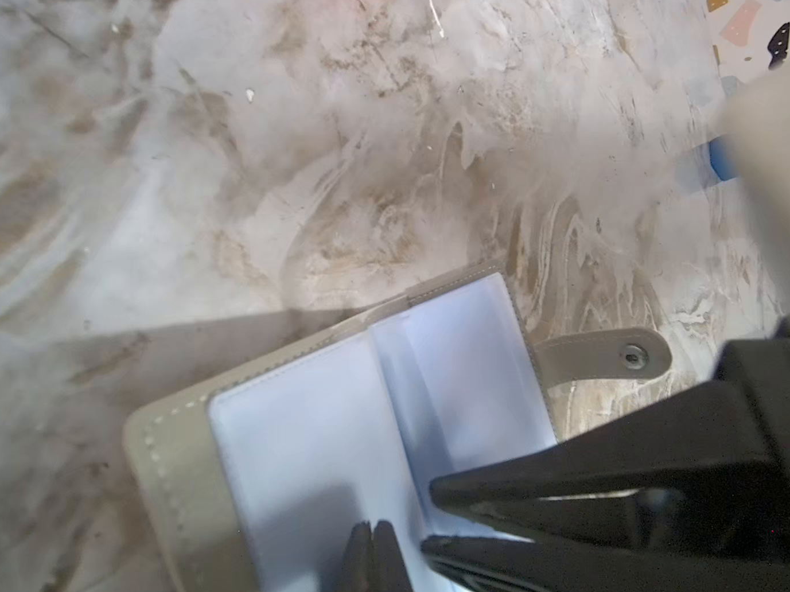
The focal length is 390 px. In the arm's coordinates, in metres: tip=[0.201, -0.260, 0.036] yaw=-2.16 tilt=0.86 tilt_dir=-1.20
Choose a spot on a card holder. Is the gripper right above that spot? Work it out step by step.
Card holder: pixel (304, 443)
Going straight down, the gripper lands at: (316, 526)
Error right in the image ≈ -0.013 m
Error up in the image ≈ 0.024 m
Image right, in the arm's axes = (cos(yaw), sin(yaw)) = (cos(-2.16), sin(-2.16)) = (-0.556, -0.831)
Image up, in the arm's axes = (-sin(yaw), cos(yaw)) = (0.831, -0.556)
Move = error right × image right + error up × image up = -0.013 × (-0.556, -0.831) + 0.024 × (0.831, -0.556) = (0.027, -0.003) m
Goal = tip + move = (0.201, -0.260) + (0.027, -0.003) = (0.228, -0.263) m
Distance to move = √(0.027² + (-0.003)²) = 0.027 m
Lined up (within 0.02 m)? 0.027 ≥ 0.02, so no
